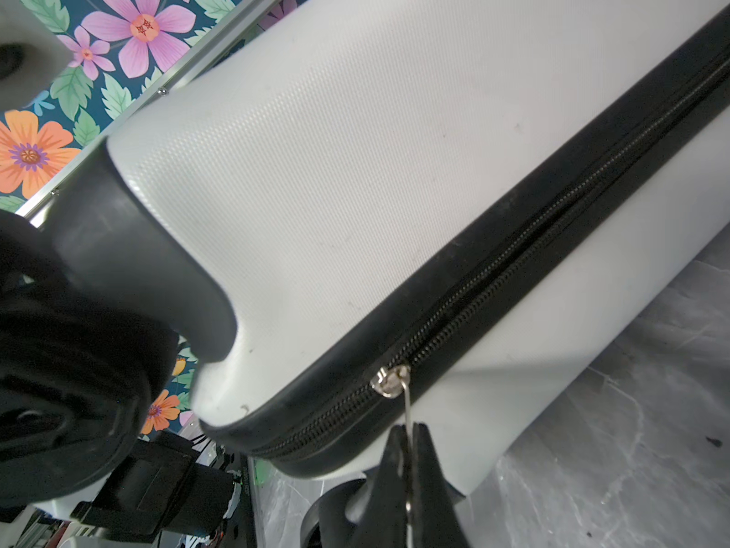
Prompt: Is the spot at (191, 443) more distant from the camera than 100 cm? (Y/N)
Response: N

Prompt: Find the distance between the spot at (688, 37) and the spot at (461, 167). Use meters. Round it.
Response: About 0.09 m.

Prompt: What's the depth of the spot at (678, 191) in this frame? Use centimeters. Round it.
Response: Roughly 11 cm from the viewpoint.

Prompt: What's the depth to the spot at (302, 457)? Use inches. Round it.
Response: It's about 4 in away.

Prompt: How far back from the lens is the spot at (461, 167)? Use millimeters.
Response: It's roughly 86 mm from the lens.

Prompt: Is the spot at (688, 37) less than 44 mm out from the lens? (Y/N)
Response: N

